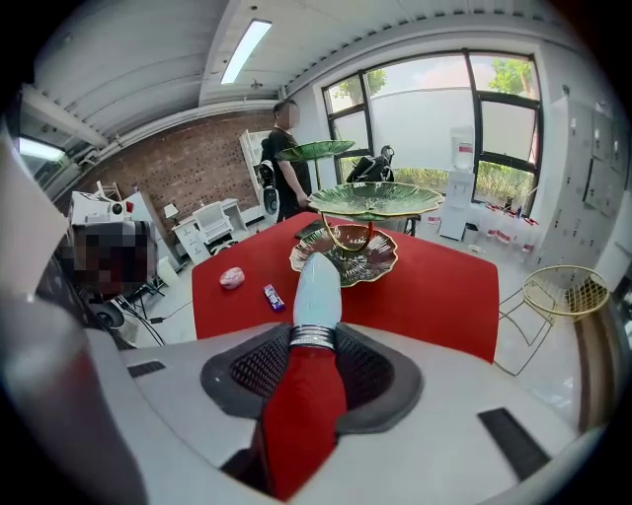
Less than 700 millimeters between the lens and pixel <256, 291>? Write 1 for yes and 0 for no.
1

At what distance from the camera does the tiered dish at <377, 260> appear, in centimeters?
31.3 centimeters.

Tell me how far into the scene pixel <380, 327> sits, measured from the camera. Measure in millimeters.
220 millimeters.

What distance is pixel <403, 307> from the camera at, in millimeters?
241 millimeters.

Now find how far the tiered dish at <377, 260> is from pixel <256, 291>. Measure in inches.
11.7 inches.

